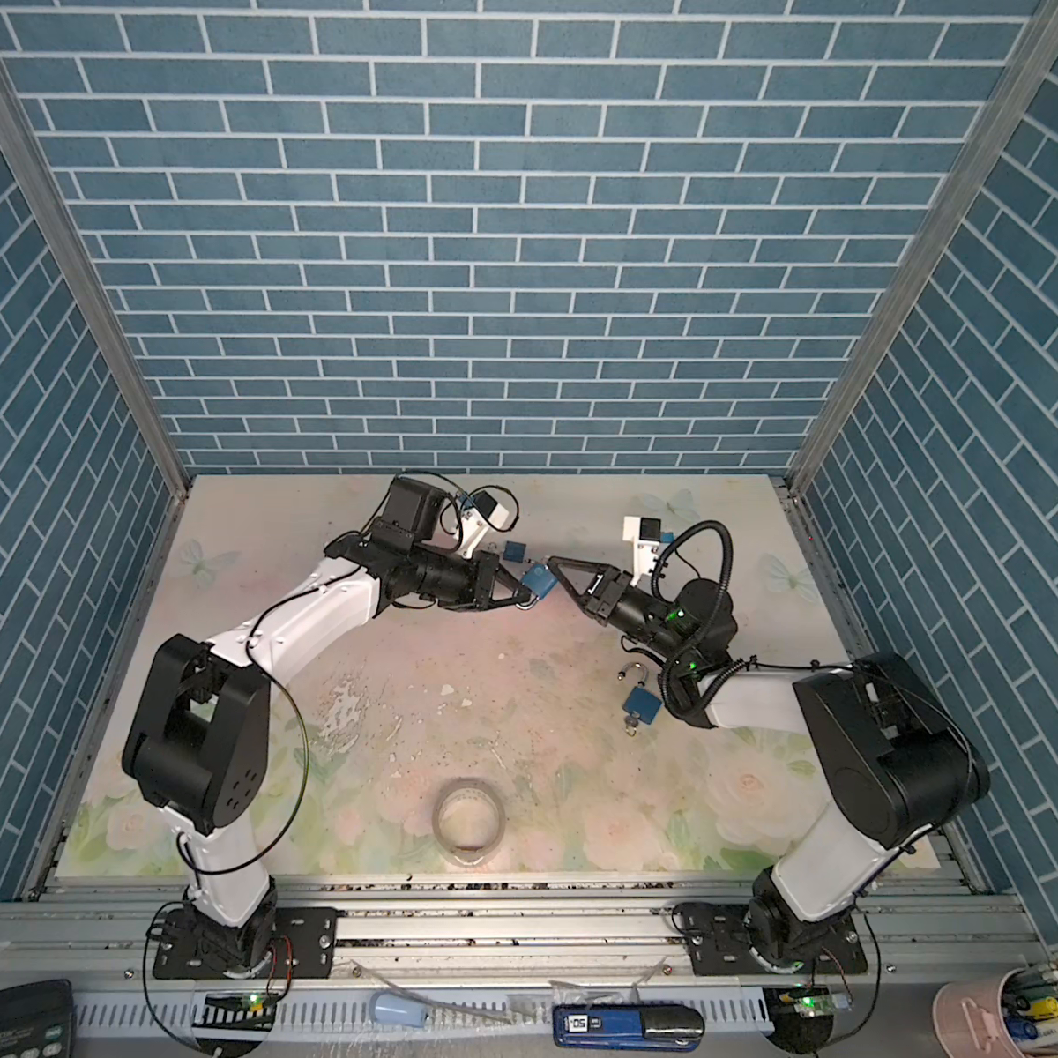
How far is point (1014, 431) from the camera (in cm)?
78.5
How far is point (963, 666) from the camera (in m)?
0.860
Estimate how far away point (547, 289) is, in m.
0.974
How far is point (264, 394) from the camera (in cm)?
111.9
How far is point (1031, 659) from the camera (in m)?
0.763
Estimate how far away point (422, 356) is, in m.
1.064
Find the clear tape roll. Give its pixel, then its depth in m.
(469, 815), 0.848 m
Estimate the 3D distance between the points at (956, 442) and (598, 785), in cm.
67.2
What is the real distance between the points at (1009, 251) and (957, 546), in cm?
37.2
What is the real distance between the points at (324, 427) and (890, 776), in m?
0.978
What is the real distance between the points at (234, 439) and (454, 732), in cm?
67.7
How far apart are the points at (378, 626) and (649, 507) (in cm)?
54.7
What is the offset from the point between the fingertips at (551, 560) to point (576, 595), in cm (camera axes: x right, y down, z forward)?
2.6, 4.3, -3.4
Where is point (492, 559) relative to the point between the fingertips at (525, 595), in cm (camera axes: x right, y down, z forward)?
-4.6, -4.8, -6.6
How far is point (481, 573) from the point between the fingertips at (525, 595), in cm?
10.5
